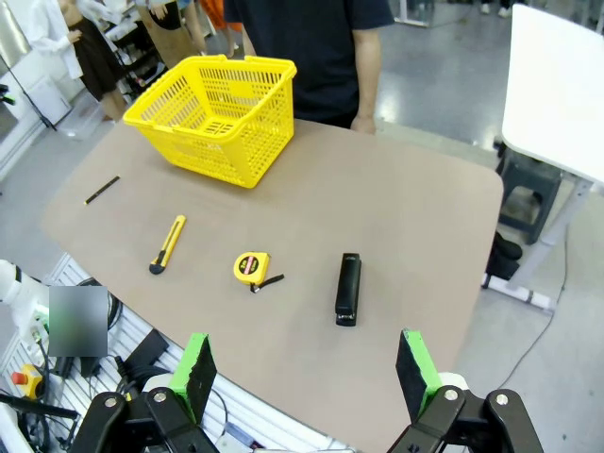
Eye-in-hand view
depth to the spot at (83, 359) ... 73 centimetres
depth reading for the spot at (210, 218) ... 72 centimetres
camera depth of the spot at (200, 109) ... 87 centimetres
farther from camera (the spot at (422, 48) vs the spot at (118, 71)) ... The spot at (422, 48)
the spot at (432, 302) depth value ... 53 centimetres
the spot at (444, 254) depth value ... 57 centimetres
